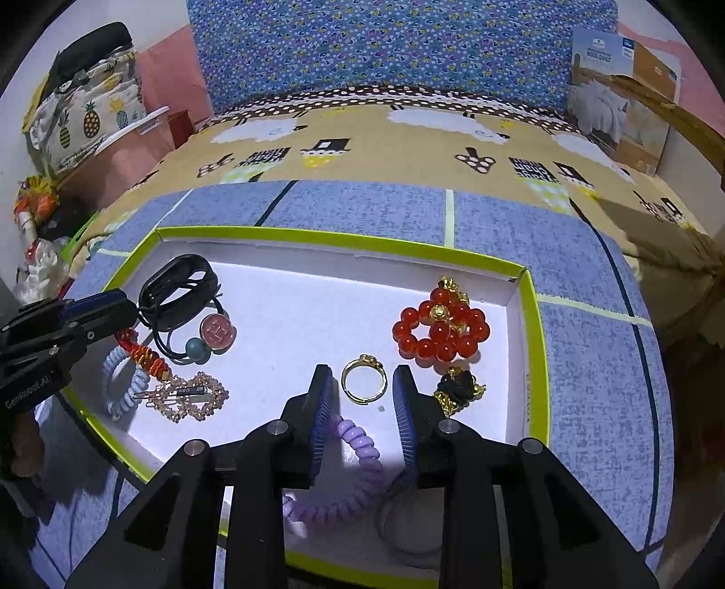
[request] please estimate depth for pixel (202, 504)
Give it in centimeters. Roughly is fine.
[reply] 5
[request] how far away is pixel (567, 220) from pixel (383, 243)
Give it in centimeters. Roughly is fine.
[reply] 20
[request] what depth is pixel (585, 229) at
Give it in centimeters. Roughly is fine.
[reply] 19
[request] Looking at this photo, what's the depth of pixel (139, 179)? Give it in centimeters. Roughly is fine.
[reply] 67
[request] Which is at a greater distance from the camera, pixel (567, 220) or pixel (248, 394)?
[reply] pixel (567, 220)
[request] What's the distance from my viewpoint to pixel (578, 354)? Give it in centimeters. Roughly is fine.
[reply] 13
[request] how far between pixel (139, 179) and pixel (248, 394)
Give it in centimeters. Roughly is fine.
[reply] 102
